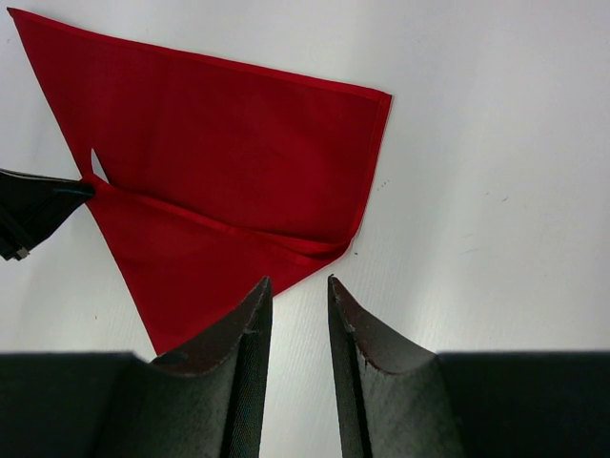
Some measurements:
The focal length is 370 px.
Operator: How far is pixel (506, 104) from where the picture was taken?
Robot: 0.324 m
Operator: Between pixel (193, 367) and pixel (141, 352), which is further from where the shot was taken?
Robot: pixel (141, 352)
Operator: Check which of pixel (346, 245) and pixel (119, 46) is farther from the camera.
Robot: pixel (119, 46)
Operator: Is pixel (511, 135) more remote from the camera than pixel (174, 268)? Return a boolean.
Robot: false
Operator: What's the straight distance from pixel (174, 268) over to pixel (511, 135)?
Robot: 0.344 m
